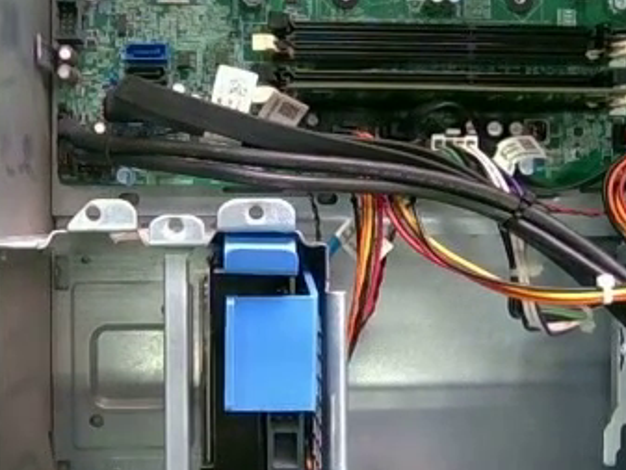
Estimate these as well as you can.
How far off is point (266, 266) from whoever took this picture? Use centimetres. 16.2 centimetres
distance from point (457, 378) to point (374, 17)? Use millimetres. 162 millimetres
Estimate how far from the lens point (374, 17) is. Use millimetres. 311 millimetres
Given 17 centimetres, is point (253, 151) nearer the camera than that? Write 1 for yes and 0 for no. 0
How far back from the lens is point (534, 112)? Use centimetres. 31.9 centimetres
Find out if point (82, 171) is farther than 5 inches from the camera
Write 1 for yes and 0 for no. 1
